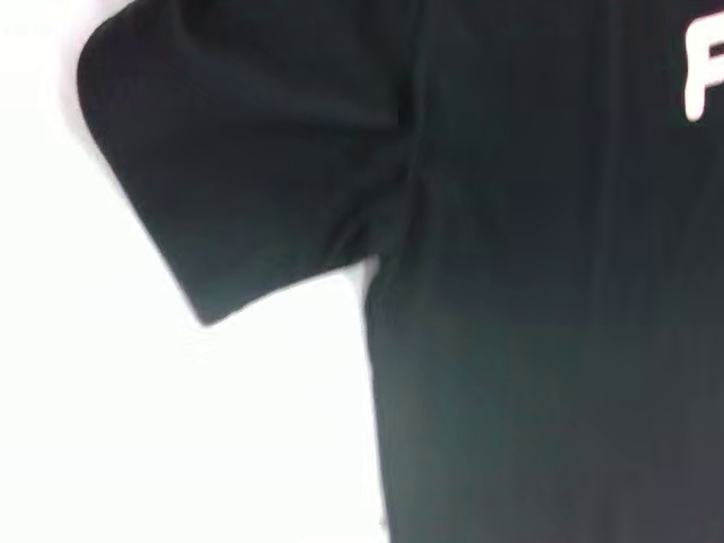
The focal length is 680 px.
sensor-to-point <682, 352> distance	40.0 cm
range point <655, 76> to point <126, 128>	24.2 cm
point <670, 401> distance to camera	40.9 cm
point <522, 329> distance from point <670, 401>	13.2 cm
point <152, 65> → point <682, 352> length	32.6 cm
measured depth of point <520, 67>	29.7 cm
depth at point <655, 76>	32.8 cm
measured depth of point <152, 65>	25.6 cm
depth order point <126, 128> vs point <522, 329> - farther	Point <522, 329>
